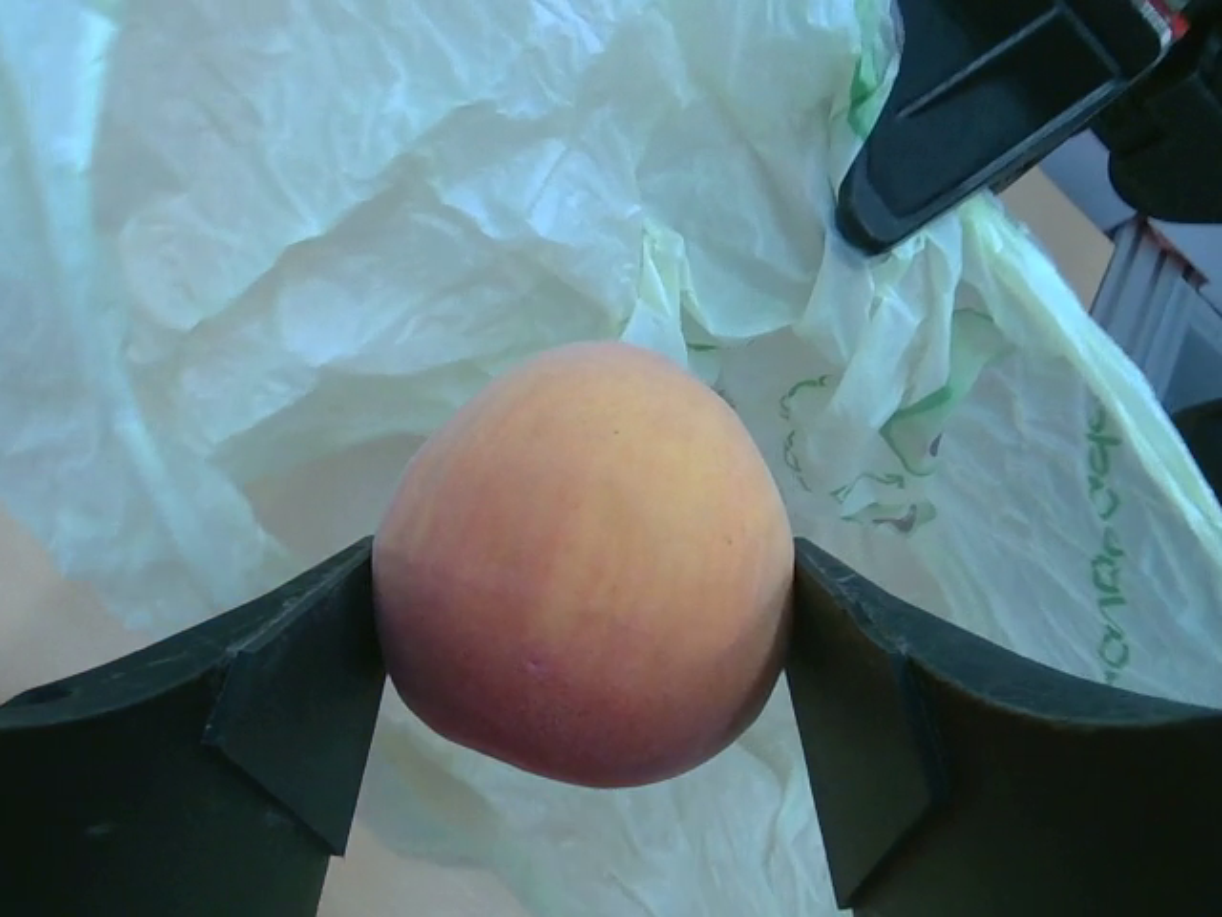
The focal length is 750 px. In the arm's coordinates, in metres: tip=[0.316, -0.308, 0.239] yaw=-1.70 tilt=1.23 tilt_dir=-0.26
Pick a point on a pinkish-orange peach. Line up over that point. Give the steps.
Pinkish-orange peach: at (583, 554)
Where the gripper would land: (587, 550)
Offset right in the image ≈ -0.012 m
Offset up in the image ≈ -0.009 m
Image right, in the arm's axes = (cos(yaw), sin(yaw)) = (cos(-1.70), sin(-1.70)) = (-0.129, -0.992)
Image up, in the arm's axes = (-sin(yaw), cos(yaw)) = (0.992, -0.129)
Move = offset right * image right + offset up * image up = -0.012 * (-0.129, -0.992) + (-0.009) * (0.992, -0.129) = (-0.007, 0.013) m
Goal = tip + move = (0.316, -0.308) + (-0.007, 0.013) = (0.309, -0.295) m
Distance to move = sqrt((-0.007)^2 + 0.013^2) = 0.015 m
Lined up to begin with (within 0.02 m)? 0.015 < 0.02, so yes
